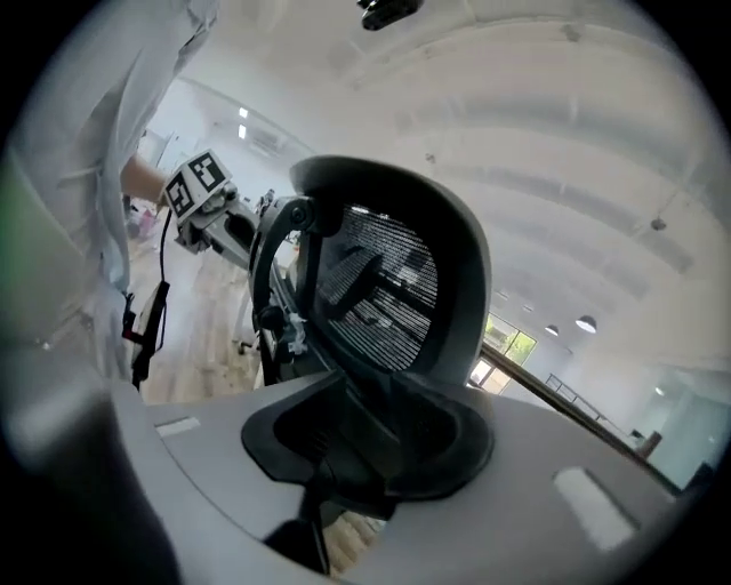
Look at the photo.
Please compare point <392, 151> and point <217, 269> and say which is nearer to the camera. Use a full sentence.
In this photo, of point <392, 151> and point <217, 269>, the one closer to the camera is point <217, 269>.
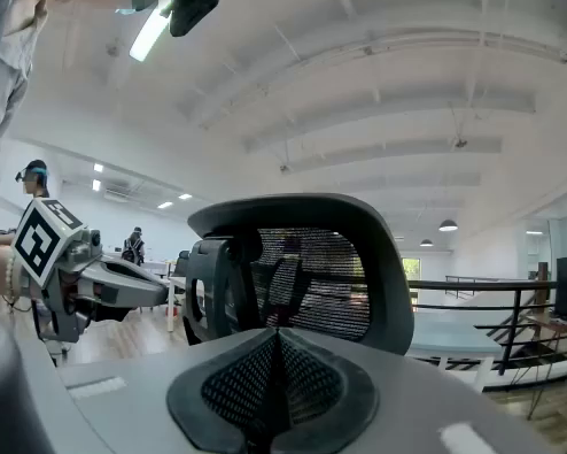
Please compare point <324, 135> and point <391, 169> and say which is nearer to the camera. Use a full sentence.
In this photo, of point <324, 135> and point <391, 169>, the one closer to the camera is point <324, 135>.
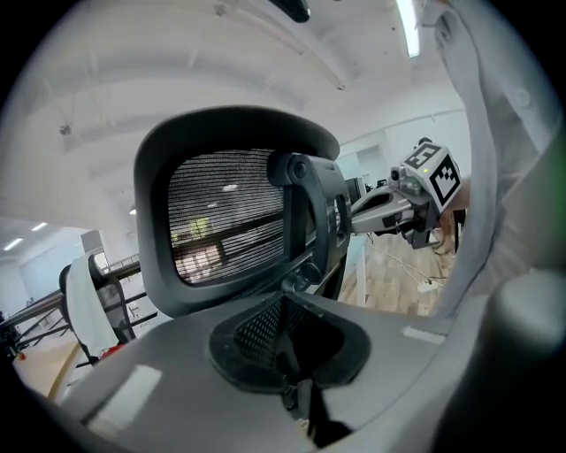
Please compare point <341, 113> and point <403, 192> and say which is nearer to the camera. Use a full sentence.
In this photo, of point <341, 113> and point <403, 192>, the one closer to the camera is point <403, 192>.
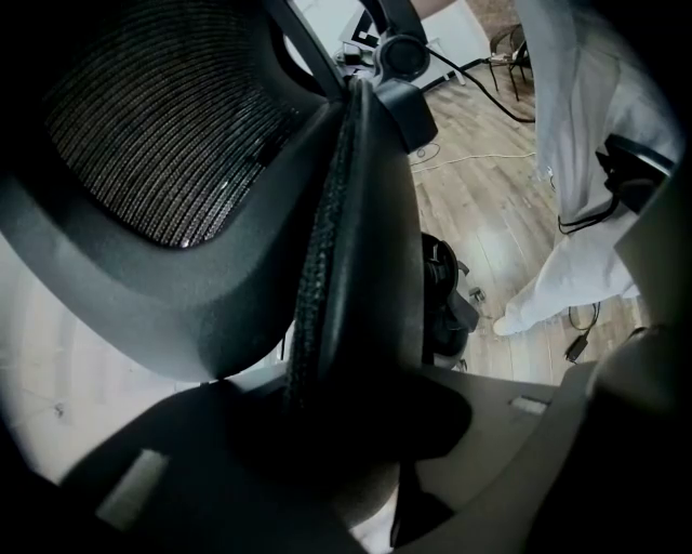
Please compare point <454, 139> and point <489, 305> and say which is nearer to the camera. Use a full sentence.
In this photo, of point <454, 139> and point <489, 305>, the one closer to the camera is point <489, 305>.
